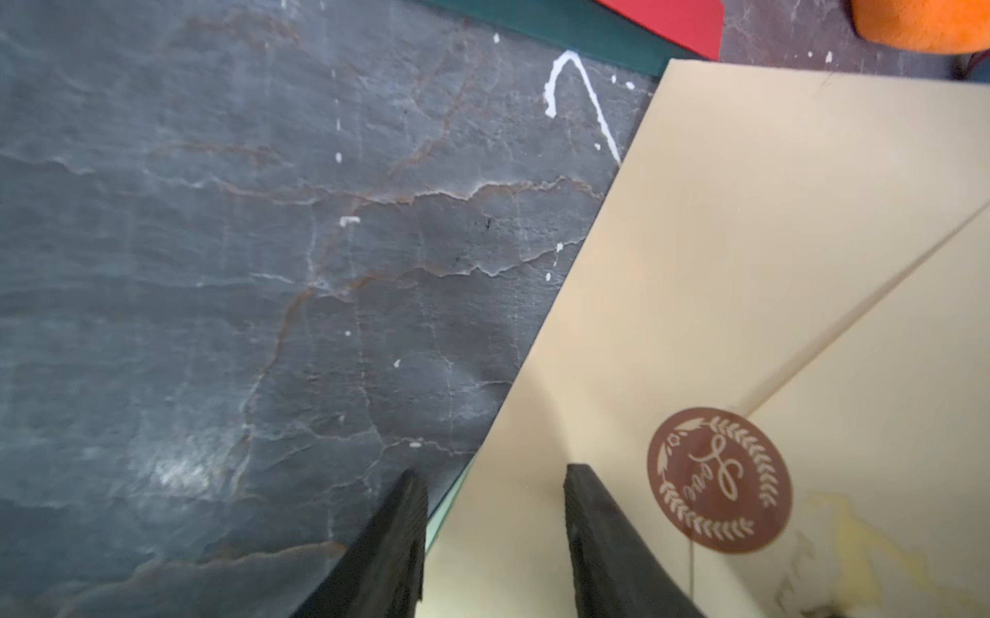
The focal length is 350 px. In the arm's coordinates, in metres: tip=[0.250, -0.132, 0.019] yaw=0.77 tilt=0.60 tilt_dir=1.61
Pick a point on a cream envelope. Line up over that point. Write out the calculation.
Cream envelope: at (795, 185)
Spot straight below the gripper: (480, 474)
Offset right in the image ≈ 0.095 m
Offset up in the image ≈ 0.082 m
Image right, in the arm's axes = (cos(yaw), sin(yaw)) = (cos(0.77), sin(0.77)) = (0.718, 0.696)
Image up, in the arm's axes = (-sin(yaw), cos(yaw)) = (-0.696, 0.718)
Move = offset right × image right + offset up × image up = 0.095 × (0.718, 0.696) + 0.082 × (-0.696, 0.718) = (0.011, 0.125) m
New position = tip + move = (0.250, -0.132) + (0.011, 0.125) = (0.261, -0.007) m
Length of the move = √(0.011² + 0.125²) = 0.125 m
Lined up before moving (within 0.02 m)? 0.125 ≥ 0.02, so no
